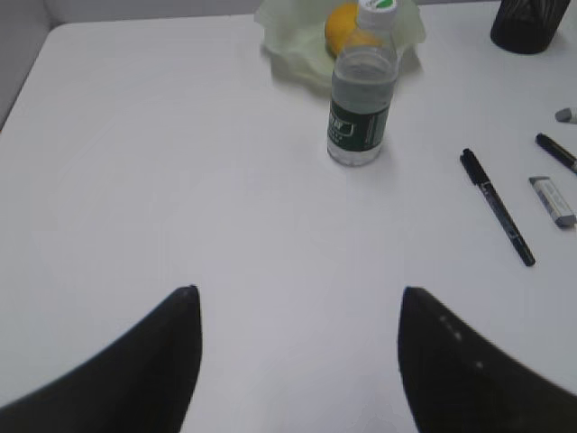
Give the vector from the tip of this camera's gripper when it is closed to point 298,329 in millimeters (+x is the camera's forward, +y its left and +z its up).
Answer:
(235, -6, -68)

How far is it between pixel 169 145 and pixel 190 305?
40.5 cm

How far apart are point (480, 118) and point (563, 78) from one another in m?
0.144

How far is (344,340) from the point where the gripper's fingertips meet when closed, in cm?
24.5

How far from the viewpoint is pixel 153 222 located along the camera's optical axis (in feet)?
1.387

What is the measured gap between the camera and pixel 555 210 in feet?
1.369

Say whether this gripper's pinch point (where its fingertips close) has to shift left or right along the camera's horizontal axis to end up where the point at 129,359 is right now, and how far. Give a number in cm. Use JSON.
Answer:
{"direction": "left", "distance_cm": 3.2}

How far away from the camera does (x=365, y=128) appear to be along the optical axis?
41.5cm

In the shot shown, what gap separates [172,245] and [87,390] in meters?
0.342

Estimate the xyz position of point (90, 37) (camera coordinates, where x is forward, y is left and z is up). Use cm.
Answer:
(63.0, 27.8, 23.0)

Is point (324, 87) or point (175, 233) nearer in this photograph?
point (175, 233)

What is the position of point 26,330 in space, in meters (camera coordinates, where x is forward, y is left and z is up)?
(0.357, 0.209, -0.103)

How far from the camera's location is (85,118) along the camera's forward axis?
52.0 centimetres

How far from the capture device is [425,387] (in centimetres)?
9.9

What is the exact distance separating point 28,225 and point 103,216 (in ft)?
0.224

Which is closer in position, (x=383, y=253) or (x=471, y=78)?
(x=383, y=253)

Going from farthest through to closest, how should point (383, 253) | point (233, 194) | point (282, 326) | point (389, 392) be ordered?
point (233, 194) → point (383, 253) → point (282, 326) → point (389, 392)

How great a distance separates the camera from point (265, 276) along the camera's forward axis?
1.263 ft

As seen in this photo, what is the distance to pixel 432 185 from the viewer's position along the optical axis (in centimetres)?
44.9

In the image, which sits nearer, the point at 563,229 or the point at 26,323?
the point at 26,323

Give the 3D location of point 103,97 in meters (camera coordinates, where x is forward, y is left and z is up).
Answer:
(0.544, 0.225, 0.125)

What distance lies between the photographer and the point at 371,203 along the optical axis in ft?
1.427

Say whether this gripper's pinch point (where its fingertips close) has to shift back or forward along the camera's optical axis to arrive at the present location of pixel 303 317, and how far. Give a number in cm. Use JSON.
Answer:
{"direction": "forward", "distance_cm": 24.2}

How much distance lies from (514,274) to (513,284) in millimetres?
10

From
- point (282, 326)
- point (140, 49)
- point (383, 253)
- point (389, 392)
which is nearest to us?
point (389, 392)

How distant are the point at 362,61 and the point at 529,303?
242 millimetres

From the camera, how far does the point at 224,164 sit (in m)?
0.470
